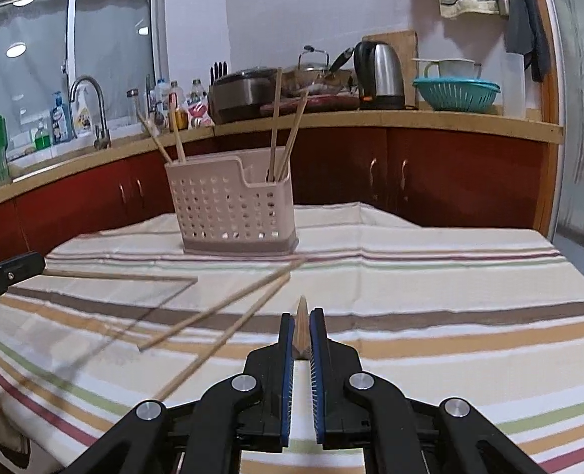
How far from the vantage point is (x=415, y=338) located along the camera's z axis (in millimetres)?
251

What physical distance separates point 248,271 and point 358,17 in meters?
1.32

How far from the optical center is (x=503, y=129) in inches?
19.42

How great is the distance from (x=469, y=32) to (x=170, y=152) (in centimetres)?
123.4

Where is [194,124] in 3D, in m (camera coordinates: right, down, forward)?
(-0.456, -0.529, 1.319)

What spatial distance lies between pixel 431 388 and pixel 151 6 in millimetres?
2158

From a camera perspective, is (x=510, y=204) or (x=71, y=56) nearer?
(x=510, y=204)

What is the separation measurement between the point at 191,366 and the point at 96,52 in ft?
6.08

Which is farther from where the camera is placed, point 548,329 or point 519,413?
point 548,329

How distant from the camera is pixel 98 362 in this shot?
254 mm

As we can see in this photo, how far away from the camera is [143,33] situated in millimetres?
1427

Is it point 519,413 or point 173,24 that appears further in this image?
point 173,24

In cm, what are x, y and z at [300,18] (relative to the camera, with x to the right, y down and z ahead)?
(3.9, -114.5, 131.5)

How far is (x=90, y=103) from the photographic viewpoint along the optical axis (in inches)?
48.30

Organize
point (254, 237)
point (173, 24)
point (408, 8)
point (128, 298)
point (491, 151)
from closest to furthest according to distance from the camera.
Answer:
point (128, 298), point (254, 237), point (491, 151), point (408, 8), point (173, 24)

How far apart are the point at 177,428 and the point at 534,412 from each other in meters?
0.24

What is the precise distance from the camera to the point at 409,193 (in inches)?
28.18

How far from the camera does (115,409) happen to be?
0.20m

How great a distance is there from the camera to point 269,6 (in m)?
1.40

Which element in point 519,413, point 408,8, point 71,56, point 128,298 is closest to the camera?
point 519,413

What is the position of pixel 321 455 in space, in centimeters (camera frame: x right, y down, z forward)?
(1.8, 14.2, 16.3)

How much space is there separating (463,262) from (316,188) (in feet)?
1.93

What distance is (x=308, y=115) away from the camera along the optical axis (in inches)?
32.24
